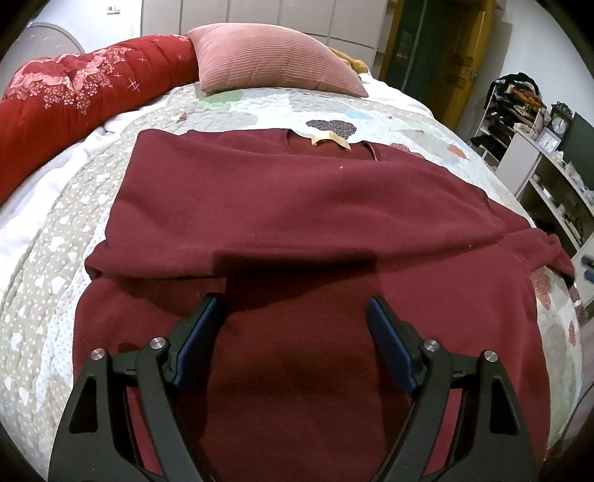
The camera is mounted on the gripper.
more remote of the pink pillow at (267, 59) and the dark red sweater at (297, 208): The pink pillow
far object the spot at (339, 378) vs the spot at (421, 344): The spot at (339, 378)
the spot at (402, 400) z distance from camera: 0.087 m
